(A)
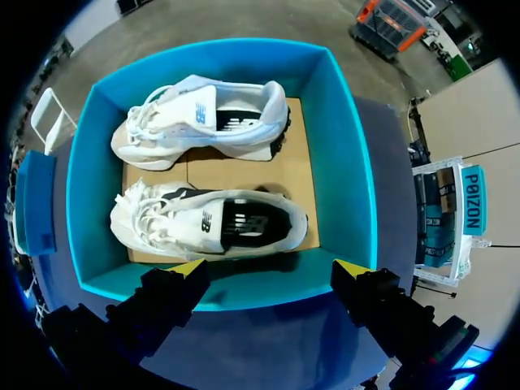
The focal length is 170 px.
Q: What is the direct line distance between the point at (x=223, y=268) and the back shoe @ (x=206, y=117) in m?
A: 0.192 metres
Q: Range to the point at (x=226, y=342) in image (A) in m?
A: 0.245 metres
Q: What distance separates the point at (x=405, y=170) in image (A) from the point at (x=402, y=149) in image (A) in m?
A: 0.059 metres
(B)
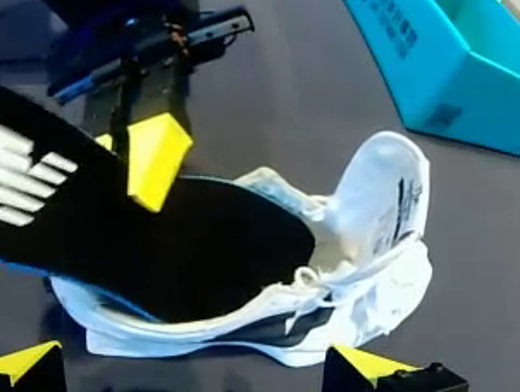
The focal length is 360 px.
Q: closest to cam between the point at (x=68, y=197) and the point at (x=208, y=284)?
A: the point at (x=68, y=197)
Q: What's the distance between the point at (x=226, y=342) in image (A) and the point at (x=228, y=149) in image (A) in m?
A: 0.360 metres
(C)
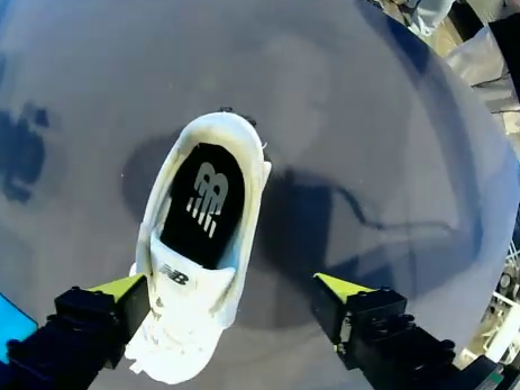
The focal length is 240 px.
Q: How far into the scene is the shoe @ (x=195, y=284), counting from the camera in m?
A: 0.136 metres
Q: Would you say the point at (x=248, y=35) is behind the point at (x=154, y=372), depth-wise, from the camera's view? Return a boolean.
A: true
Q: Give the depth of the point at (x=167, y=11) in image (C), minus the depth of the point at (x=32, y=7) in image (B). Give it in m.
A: -0.192 metres
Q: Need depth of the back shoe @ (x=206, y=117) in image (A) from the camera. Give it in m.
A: 0.163 metres
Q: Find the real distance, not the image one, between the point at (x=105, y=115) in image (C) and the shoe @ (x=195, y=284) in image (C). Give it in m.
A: 0.205 metres
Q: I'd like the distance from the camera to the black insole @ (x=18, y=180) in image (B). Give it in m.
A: 0.096 metres
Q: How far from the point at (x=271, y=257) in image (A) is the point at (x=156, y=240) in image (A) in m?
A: 0.164 metres
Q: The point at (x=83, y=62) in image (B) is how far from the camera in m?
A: 0.191 metres
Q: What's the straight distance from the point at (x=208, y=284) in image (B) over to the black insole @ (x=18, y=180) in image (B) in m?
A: 0.114 metres
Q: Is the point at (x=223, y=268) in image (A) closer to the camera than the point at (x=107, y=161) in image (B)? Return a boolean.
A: false
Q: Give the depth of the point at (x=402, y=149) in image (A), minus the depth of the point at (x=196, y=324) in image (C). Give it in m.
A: 0.190 metres
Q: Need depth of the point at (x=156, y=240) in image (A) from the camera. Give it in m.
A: 0.147 metres
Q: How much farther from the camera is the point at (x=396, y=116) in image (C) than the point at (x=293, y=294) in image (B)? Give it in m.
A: 0.076 metres
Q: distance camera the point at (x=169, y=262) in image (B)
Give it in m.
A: 0.172 metres
